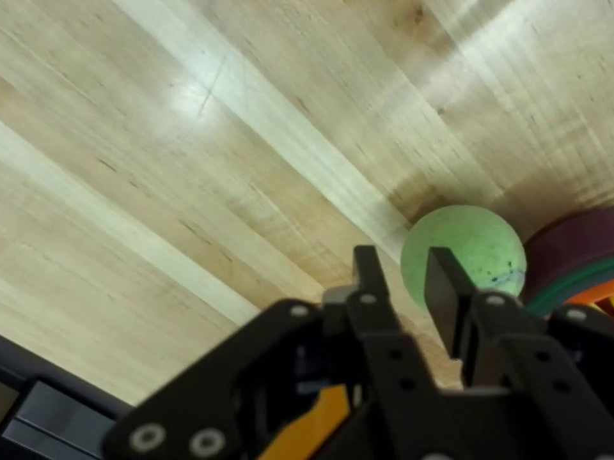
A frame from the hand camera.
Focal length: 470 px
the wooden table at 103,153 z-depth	0.270 m
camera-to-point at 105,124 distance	0.258 m
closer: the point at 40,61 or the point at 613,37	the point at 613,37
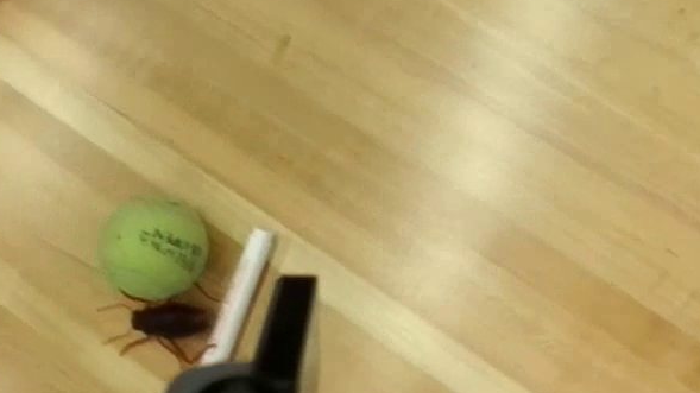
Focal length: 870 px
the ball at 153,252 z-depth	0.513 m
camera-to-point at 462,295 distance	0.520 m
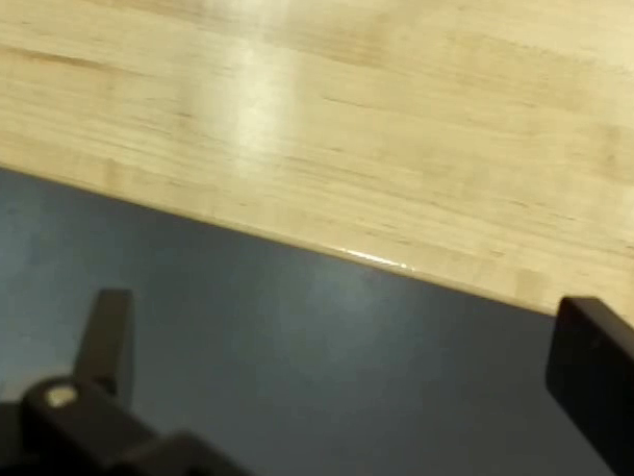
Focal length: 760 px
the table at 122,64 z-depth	0.388 m
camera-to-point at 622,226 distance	0.397 m
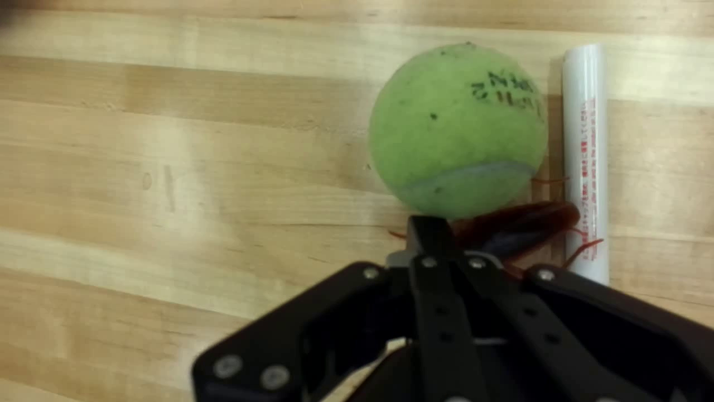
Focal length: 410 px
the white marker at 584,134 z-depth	0.161 m
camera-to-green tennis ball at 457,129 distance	0.125 m
